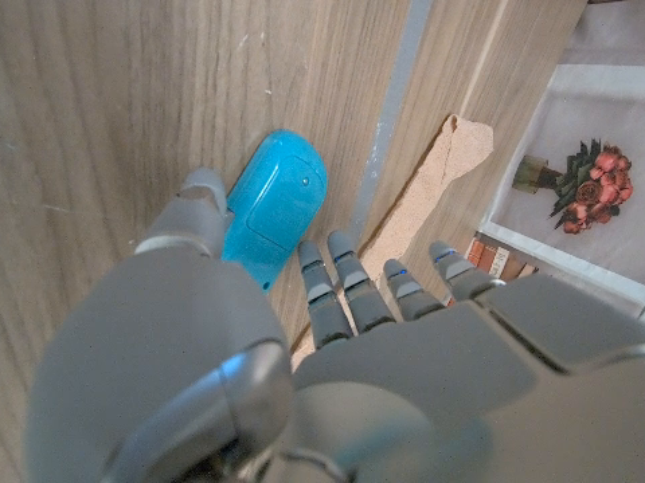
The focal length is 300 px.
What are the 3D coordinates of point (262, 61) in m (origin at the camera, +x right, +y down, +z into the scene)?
(-0.028, -0.079, 0.146)

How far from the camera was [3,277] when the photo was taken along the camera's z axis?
12.5 centimetres

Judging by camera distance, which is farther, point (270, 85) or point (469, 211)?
point (469, 211)

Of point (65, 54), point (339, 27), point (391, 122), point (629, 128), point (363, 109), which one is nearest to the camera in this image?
point (65, 54)

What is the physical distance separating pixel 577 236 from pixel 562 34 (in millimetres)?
206

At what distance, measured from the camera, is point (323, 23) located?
0.15 metres

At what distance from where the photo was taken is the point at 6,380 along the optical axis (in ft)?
0.47

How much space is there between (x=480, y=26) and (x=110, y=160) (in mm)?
262

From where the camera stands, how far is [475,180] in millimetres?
347

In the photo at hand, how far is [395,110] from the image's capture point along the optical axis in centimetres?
21.4

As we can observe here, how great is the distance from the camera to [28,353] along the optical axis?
143 mm

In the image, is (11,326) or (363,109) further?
(363,109)

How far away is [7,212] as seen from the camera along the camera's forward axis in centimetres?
11.7

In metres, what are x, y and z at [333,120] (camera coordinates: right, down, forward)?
(0.008, -0.069, 0.186)

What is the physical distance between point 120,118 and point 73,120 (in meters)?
0.01

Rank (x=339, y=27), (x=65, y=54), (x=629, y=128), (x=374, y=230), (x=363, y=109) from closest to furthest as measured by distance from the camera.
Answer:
(x=65, y=54) < (x=339, y=27) < (x=363, y=109) < (x=374, y=230) < (x=629, y=128)

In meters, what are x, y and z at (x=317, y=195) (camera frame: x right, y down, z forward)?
(-0.002, -0.025, 0.178)

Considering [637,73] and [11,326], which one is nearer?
[11,326]

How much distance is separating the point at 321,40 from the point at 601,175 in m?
0.35

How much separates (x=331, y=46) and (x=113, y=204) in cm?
13.0

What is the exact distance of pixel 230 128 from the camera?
15.1 centimetres

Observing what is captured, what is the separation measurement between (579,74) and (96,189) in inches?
17.90

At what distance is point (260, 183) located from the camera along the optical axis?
15.3 centimetres
